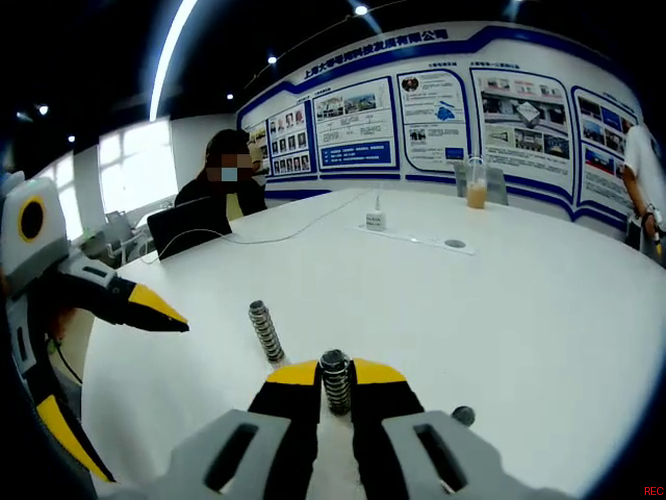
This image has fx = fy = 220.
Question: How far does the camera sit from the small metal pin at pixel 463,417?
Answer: Maybe 0.060 m.

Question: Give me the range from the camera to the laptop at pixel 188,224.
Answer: 0.477 m or so.

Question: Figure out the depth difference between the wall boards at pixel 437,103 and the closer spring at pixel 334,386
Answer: The gap is 1.398 m.

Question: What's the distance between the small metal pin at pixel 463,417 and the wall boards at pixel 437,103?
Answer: 2.260 m or so.

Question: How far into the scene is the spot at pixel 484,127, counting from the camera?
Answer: Its depth is about 1.330 m.

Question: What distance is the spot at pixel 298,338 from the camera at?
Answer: That's 0.193 m.

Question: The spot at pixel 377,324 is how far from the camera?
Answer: Depth: 0.202 m.

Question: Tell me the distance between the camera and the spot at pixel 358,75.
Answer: It's about 1.842 m away.

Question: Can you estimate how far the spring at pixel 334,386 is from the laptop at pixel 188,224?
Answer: It comes to 0.560 m.

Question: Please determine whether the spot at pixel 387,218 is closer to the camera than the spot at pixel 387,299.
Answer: No

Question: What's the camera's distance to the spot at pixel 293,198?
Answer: The spot at pixel 293,198 sits about 3.481 m away.

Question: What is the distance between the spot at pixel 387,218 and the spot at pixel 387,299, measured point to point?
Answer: I'd say 0.348 m.

